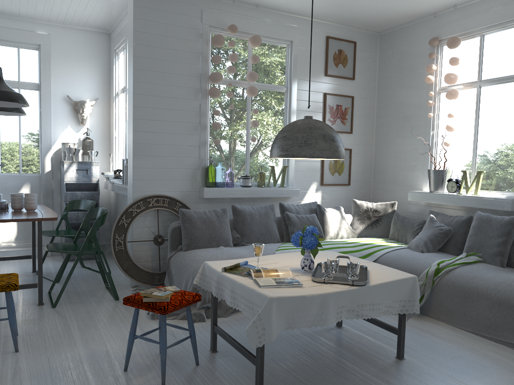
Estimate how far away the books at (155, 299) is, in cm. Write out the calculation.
Edge pixels: (142, 299), (170, 299)
Real span ~ 19.6 cm
Span in the image = 170 - 142 = 28 px
Focal length ~ 450 px
Distance from the camera = focal length * real span / span in the image = 450 * 19.6 / 28 = 315.0 cm
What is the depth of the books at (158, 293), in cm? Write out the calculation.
Edge pixels: (140, 292), (170, 295)
Real span ~ 21.6 cm
Span in the image = sqrt((170 - 140)**2 + (295 - 292)**2) = 30 px
Distance from the camera = focal length * real span / span in the image = 450 * 21.6 / 30 = 324.0 cm
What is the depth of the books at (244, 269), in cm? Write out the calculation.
Edge pixels: (221, 270), (266, 268)
Real span ~ 34.5 cm
Span in the image = sqrt((266 - 221)**2 + (270 - 268)**2) = 45 px
Distance from the camera = focal length * real span / span in the image = 450 * 34.5 / 45 = 345.0 cm
